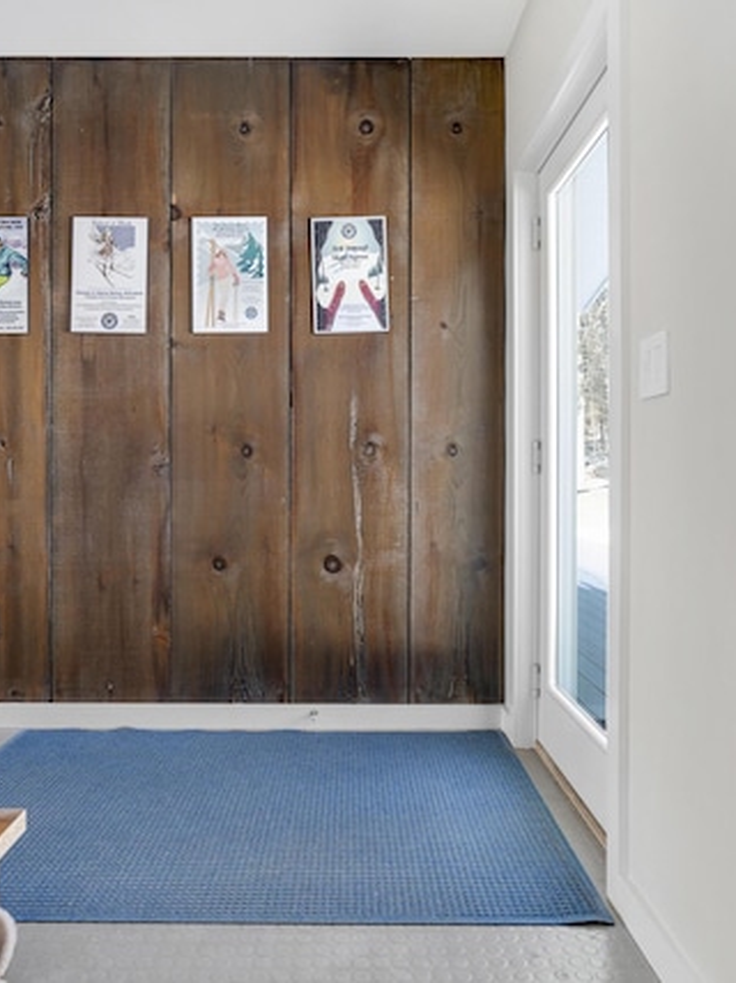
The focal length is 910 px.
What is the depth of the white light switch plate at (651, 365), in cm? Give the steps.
Endpoints: (653, 333), (653, 398)
True span ≈ 11.2 cm
Span in the image = 398 - 333 = 65 px
Depth = focal length × true span / span in the image = 910 × 11.2 / 65 = 156.8 cm
